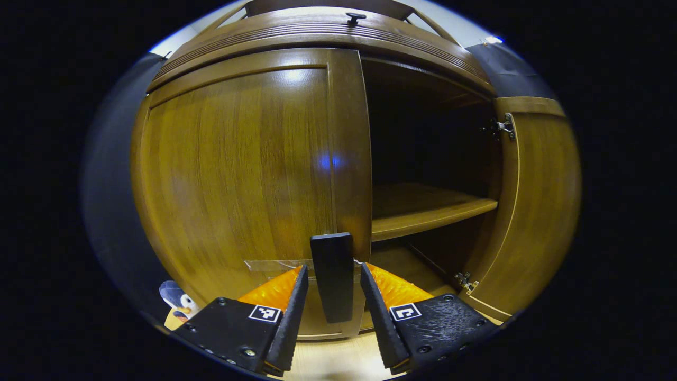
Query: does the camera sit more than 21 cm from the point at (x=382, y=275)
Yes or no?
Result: no
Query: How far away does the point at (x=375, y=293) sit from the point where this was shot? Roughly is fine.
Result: 9 cm
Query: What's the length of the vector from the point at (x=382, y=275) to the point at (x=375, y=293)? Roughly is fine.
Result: 2 cm
